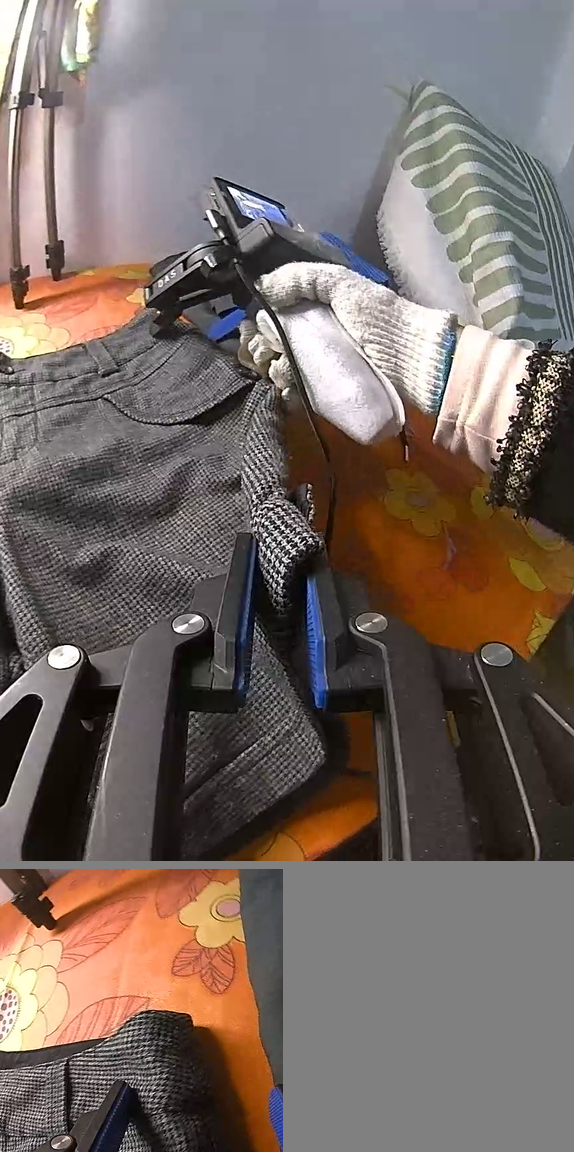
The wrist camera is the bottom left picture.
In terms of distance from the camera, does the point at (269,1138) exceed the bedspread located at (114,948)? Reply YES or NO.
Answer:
NO
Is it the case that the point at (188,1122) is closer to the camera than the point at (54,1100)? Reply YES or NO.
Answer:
YES
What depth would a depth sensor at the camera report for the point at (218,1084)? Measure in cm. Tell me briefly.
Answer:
The point at (218,1084) sits about 13.6 cm away.
